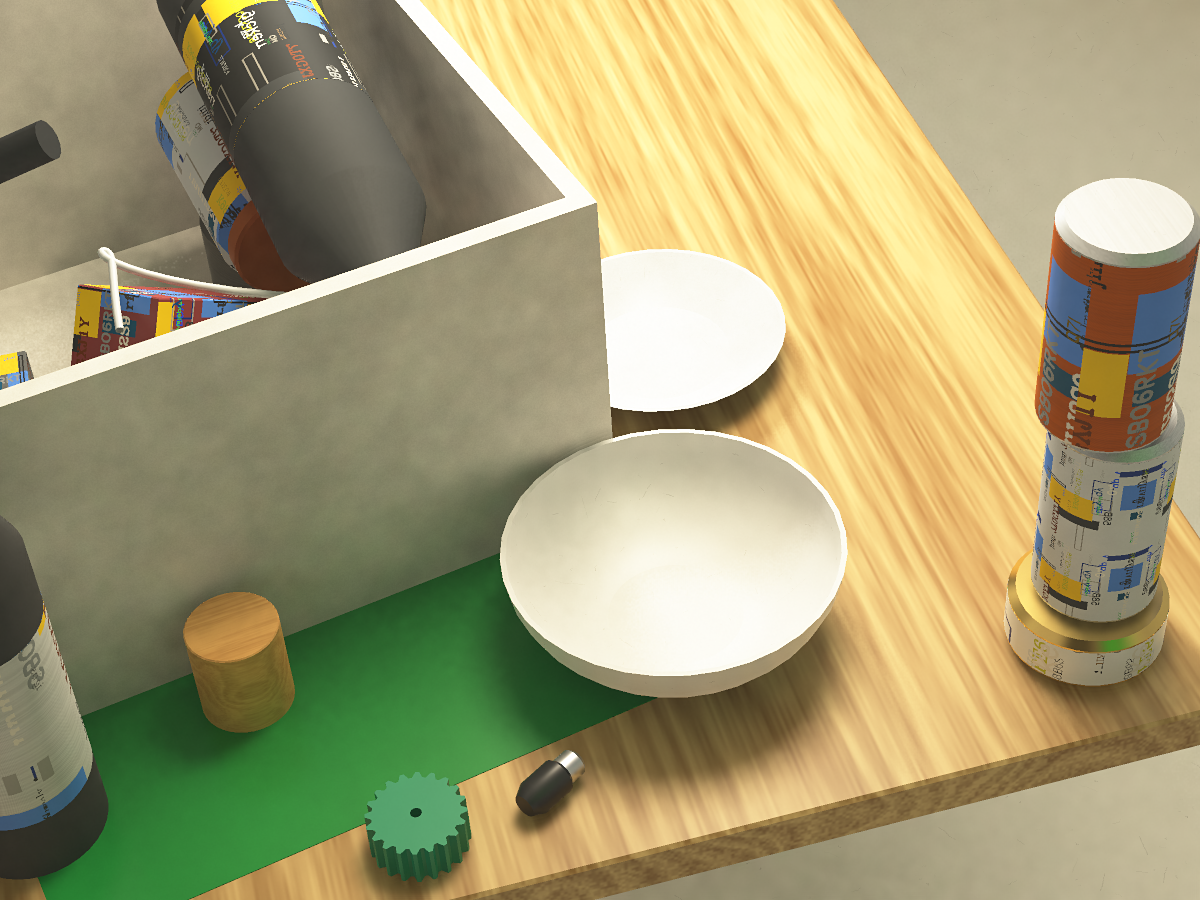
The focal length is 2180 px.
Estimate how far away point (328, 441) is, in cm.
113.9
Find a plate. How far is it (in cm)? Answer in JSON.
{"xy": [685, 328], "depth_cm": 138.6}
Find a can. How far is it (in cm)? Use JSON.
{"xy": [1115, 314], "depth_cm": 99.5}
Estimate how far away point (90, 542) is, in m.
1.106
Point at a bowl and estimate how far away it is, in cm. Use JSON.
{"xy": [674, 561], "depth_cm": 123.3}
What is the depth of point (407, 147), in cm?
137.0
